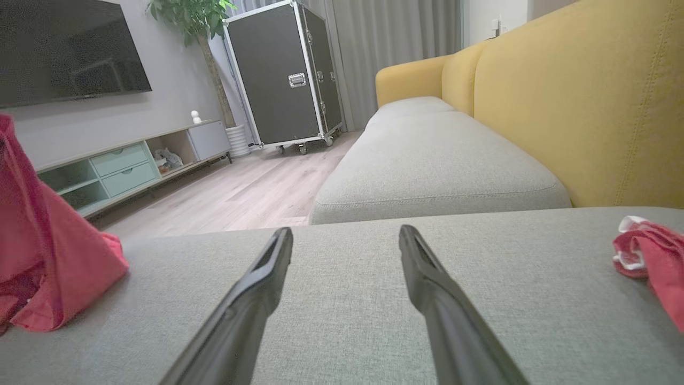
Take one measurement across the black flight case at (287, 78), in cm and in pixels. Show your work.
Physical span: about 101.6 cm
Edges: (242, 91), (332, 66)
Apparent span = sqrt((332 - 242)^2 + (91 - 66)^2) = 93 px
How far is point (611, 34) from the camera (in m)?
0.41
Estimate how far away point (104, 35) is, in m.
1.98
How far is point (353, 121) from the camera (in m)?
3.54
